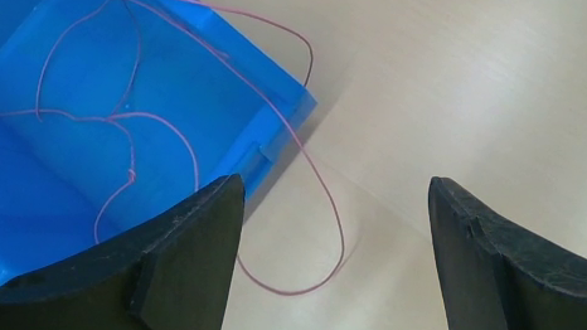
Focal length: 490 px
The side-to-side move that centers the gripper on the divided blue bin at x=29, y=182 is 18.5 centimeters to the left.
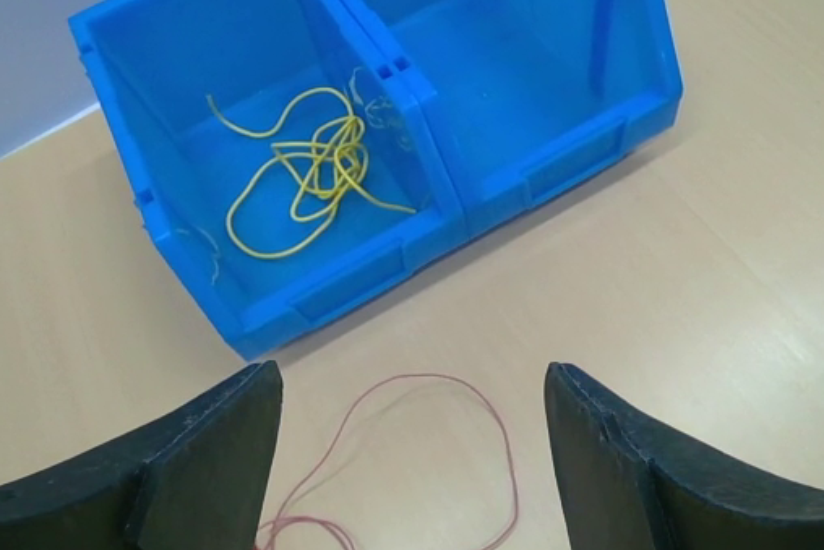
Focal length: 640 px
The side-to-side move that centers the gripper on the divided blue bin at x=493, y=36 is 5.2 centimeters to the right.
